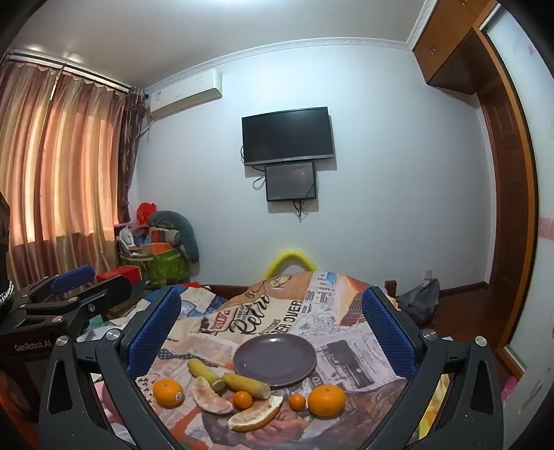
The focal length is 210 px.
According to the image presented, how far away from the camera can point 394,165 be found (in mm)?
1483

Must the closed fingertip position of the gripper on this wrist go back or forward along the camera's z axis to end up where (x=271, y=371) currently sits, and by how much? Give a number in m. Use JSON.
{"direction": "forward", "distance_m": 0.274}

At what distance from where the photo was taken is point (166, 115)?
6.217 ft

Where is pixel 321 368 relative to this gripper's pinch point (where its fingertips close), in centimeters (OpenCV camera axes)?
(11.1, 27.3, 26.8)

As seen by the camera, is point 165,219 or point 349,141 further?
point 165,219

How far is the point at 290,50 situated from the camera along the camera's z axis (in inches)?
59.82

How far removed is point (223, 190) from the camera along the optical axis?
1834mm

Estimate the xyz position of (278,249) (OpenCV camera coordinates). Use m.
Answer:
(0.062, 0.160, 1.788)

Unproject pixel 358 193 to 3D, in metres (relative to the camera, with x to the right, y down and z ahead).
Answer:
(0.693, -0.287, 1.587)

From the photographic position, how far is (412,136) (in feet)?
4.607

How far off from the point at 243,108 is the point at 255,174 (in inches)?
25.42

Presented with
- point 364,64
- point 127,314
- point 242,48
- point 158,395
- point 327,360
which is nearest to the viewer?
point 158,395

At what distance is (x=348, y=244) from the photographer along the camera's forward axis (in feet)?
5.433

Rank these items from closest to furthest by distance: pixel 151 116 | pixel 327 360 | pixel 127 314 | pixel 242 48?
pixel 327 360
pixel 127 314
pixel 242 48
pixel 151 116

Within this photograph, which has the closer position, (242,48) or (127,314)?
(127,314)

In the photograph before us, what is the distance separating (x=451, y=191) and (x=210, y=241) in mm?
2270

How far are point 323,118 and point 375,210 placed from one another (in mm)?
846

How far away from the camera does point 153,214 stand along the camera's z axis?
184.3 centimetres

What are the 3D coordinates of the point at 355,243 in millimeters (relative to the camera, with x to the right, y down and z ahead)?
(682, 113, 1644)

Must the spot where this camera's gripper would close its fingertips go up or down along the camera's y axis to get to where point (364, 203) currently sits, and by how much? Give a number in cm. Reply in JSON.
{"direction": "up", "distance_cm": 25.0}

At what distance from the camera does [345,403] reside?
28.2 centimetres

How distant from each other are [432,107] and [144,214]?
3.039 m

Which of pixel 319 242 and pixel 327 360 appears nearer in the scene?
pixel 327 360

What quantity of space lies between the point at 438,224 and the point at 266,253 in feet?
5.136

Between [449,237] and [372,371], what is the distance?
175.9 centimetres

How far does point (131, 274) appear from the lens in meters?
1.089

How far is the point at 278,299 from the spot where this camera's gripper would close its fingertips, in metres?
0.713
